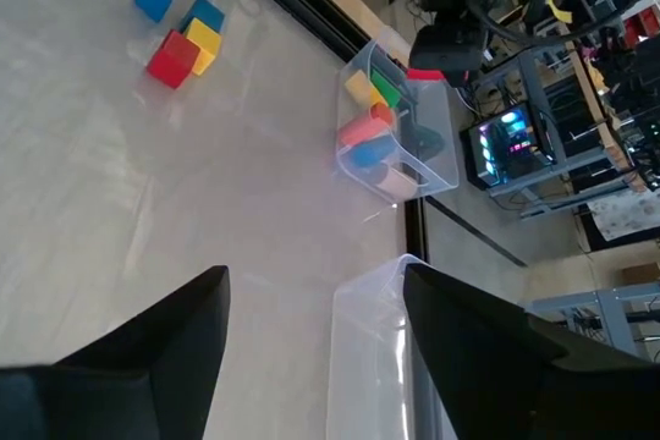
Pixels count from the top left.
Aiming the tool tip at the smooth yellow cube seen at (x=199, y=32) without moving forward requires 8.3 centimeters left and 8.9 centimeters up.
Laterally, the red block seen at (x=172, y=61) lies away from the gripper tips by 10.0 centimeters left.
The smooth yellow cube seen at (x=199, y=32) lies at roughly 34.7 centimeters from the camera.
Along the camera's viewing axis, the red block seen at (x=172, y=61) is 32.5 centimeters out.
